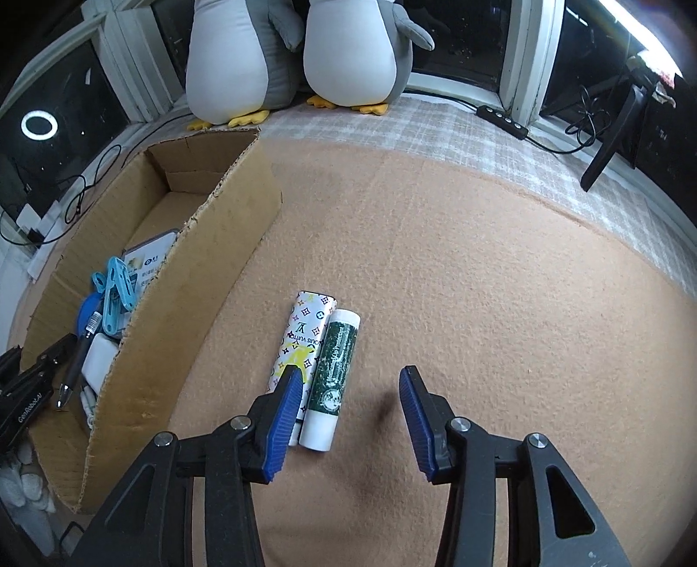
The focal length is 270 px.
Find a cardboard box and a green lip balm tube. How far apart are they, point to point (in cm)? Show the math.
Cardboard box: at (182, 182), depth: about 20.3 cm
Green lip balm tube: at (318, 430), depth: about 11.2 cm
Gap in the image plane: about 22.7 cm
Depth gap = 20.3 - 11.2 = 9.1 cm
Total distance = sqrt(gap in the image plane^2 + depth gap^2) = sqrt(22.7^2 + 9.1^2) = 24.5 cm
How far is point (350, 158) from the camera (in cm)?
21.2
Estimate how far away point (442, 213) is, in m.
0.177
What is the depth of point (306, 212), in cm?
18.7
